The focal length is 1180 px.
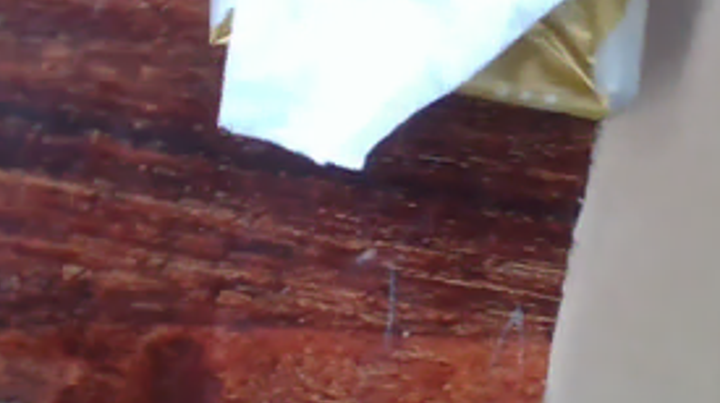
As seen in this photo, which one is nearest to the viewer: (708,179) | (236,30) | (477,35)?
(477,35)

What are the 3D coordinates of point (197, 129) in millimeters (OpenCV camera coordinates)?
(-55, -25, 406)

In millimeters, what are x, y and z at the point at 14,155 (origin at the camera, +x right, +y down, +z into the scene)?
(-118, -16, 411)

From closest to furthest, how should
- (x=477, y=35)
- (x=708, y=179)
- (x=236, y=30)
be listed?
(x=477, y=35) → (x=236, y=30) → (x=708, y=179)

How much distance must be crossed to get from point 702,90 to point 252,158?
0.15 meters

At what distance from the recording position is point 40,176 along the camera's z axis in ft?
1.35

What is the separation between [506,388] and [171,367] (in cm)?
11.6

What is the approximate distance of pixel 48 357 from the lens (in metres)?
0.42

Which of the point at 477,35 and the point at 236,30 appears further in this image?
the point at 236,30

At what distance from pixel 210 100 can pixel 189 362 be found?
91 mm

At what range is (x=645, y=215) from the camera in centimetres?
39.5

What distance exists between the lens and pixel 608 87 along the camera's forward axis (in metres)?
0.37

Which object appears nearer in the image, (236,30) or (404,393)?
(236,30)

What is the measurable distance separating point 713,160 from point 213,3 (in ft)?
0.56

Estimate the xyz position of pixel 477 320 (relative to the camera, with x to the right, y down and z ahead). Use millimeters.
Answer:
(41, 41, 407)

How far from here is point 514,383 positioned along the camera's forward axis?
0.41 m

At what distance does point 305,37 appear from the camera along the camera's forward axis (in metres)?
0.36

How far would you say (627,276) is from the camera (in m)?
0.40

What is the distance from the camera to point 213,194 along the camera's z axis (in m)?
0.41

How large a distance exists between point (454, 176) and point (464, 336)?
5.5cm

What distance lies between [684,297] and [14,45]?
24.2 cm

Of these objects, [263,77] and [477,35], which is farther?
[263,77]

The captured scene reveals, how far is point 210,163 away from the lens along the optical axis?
1.337 ft
